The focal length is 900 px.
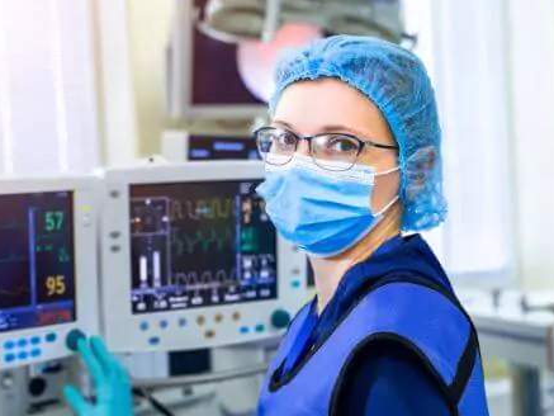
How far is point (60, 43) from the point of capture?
2.34 meters

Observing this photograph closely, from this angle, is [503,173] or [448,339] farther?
[503,173]

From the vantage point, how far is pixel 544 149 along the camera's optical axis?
3.27 meters

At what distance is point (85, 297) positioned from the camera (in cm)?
153

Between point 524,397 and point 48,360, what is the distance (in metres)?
1.47

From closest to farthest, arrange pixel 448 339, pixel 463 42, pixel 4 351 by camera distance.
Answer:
pixel 448 339 → pixel 4 351 → pixel 463 42

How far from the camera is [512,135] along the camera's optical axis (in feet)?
10.9

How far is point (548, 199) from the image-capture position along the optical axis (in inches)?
130

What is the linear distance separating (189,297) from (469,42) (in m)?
1.98

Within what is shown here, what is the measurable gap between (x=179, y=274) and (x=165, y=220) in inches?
4.1

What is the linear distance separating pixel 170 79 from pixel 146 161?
855 mm

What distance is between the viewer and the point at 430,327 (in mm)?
1002

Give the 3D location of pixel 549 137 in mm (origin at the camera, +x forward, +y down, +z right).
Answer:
(3247, -249, 965)

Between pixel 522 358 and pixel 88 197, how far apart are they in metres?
1.37

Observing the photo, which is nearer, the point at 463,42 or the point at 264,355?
the point at 264,355

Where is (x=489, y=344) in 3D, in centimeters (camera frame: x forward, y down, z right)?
(246, 37, 58)

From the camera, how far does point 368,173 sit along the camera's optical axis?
3.73ft

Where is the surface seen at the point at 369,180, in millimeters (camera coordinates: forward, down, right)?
(1138, -34, 116)

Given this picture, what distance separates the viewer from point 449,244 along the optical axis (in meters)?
3.19

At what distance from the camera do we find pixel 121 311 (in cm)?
157

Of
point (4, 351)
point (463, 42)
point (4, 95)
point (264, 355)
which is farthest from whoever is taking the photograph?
point (463, 42)

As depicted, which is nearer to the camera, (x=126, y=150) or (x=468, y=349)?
(x=468, y=349)

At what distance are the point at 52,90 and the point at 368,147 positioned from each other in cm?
140
